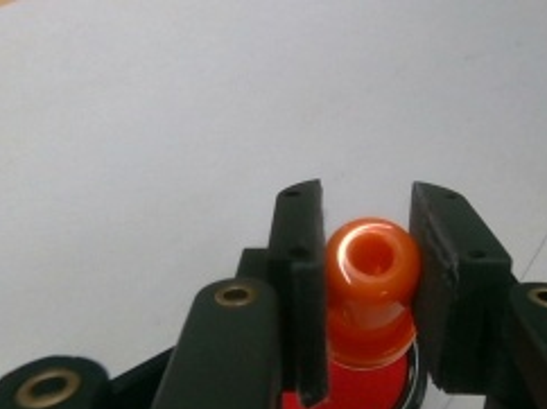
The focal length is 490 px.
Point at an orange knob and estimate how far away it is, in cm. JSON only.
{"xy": [369, 249], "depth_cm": 10.3}
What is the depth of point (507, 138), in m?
0.241
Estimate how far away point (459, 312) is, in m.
0.082
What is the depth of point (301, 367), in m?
0.084
